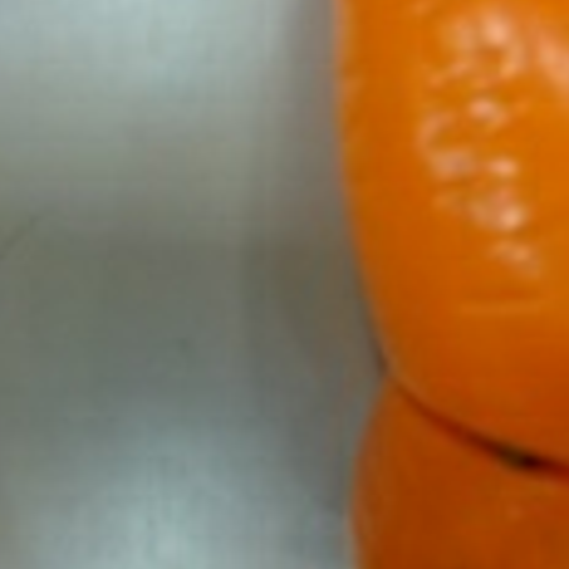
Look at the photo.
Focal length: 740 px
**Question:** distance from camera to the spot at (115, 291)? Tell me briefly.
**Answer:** 7.9 cm.

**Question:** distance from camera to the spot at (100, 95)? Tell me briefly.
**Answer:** 7.1 cm.

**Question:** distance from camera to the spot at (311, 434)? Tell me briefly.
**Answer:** 8.5 cm.

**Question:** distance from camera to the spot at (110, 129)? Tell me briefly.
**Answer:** 7.2 cm.

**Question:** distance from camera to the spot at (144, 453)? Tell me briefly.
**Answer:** 8.7 cm.

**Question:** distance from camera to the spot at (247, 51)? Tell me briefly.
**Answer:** 6.8 cm.

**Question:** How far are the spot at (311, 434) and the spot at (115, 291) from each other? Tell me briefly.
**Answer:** About 2.7 cm, straight-line.

